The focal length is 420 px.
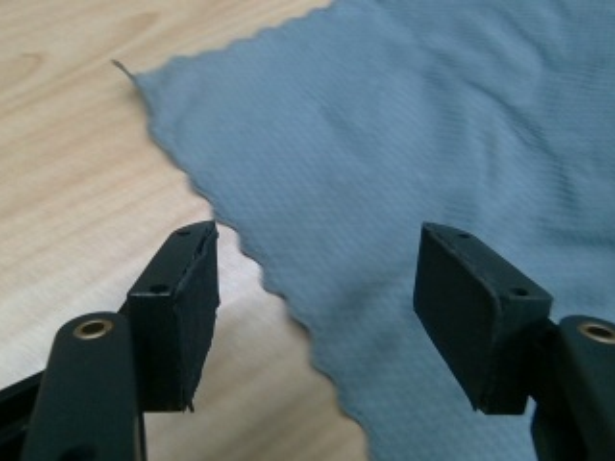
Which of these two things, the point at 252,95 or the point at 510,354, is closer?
the point at 510,354

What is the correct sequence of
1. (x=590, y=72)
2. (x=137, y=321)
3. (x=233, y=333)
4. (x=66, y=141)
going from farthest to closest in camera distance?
(x=590, y=72) > (x=66, y=141) > (x=233, y=333) > (x=137, y=321)

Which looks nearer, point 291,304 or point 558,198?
point 291,304

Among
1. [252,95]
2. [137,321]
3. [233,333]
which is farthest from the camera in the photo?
[252,95]

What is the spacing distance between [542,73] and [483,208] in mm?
81

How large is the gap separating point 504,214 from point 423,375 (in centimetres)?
6.4

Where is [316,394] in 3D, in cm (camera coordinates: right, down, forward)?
(0.2, 4.3, 11.0)

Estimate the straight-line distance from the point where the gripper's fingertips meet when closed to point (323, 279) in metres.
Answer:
0.01

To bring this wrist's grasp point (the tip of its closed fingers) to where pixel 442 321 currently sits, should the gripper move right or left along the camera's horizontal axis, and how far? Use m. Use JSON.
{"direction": "right", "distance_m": 0.026}

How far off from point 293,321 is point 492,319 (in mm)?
60

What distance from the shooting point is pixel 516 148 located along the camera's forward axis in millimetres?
161

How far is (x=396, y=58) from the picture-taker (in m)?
0.18

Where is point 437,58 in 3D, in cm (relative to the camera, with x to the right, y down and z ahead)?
(5.5, -7.3, 18.1)

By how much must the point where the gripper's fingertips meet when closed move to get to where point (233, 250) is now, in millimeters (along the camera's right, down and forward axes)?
(-24, -1, 13)

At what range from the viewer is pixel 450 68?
0.588 feet

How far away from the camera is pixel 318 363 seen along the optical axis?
0.11 m

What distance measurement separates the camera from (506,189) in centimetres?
15.1

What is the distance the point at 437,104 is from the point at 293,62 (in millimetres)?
60

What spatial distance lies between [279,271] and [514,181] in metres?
0.09

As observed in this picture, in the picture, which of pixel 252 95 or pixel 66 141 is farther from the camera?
pixel 252 95

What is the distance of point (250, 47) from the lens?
0.564 ft

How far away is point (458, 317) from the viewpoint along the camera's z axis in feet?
0.26

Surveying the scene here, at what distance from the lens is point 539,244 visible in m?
0.14

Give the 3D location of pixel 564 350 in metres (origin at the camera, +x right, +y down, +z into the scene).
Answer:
(0.038, 0.018, 0.064)

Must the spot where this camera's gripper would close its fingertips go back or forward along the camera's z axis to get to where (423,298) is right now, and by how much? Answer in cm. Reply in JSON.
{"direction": "back", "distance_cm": 2.2}

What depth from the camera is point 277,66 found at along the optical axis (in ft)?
0.55
